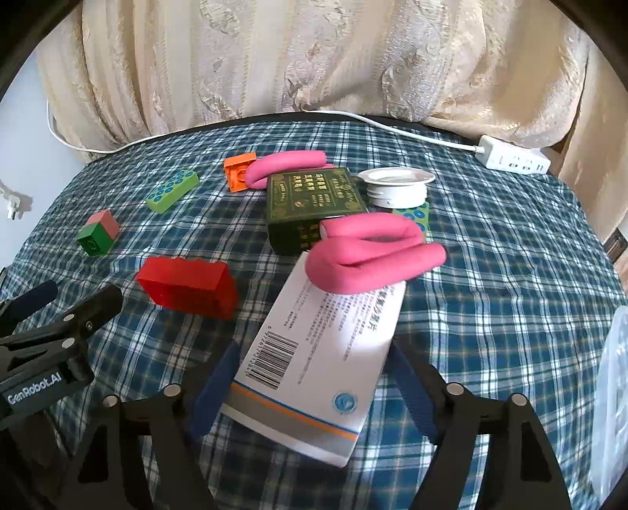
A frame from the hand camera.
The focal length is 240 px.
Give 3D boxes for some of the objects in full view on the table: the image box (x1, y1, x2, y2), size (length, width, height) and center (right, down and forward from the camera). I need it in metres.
red toy block: [136, 257, 238, 320], [0.064, 0.023, 0.030], [-0.079, 0.020, 0.134] m

